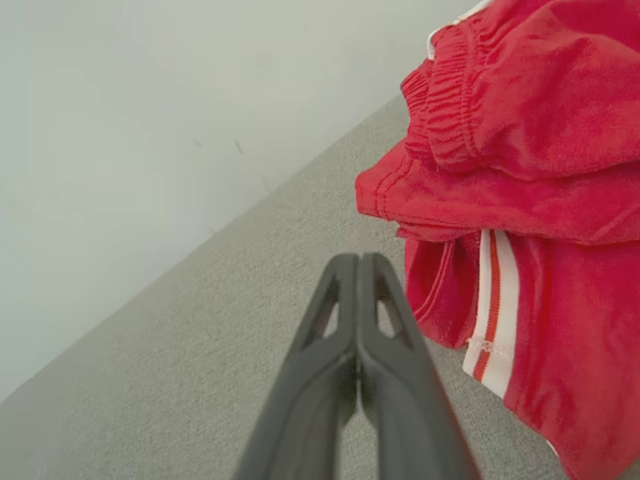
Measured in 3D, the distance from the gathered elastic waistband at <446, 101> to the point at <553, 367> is 9.3 cm.
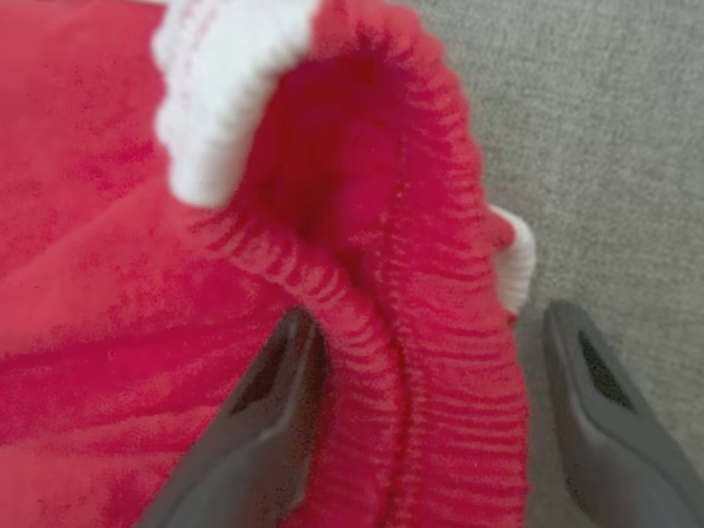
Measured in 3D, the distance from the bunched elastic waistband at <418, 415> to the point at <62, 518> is 5.5 cm.
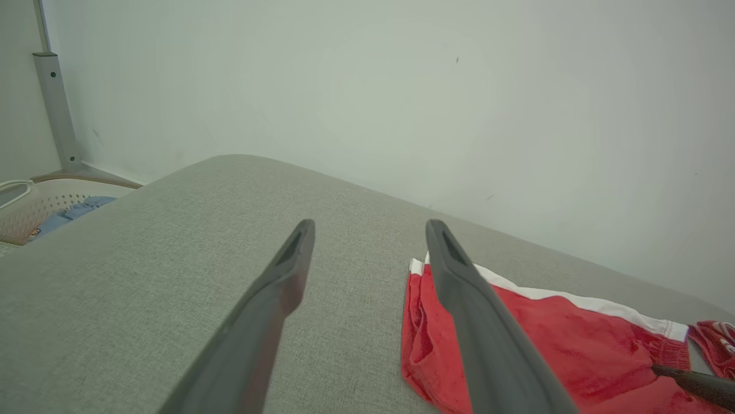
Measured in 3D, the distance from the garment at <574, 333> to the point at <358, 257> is 20.8 cm.
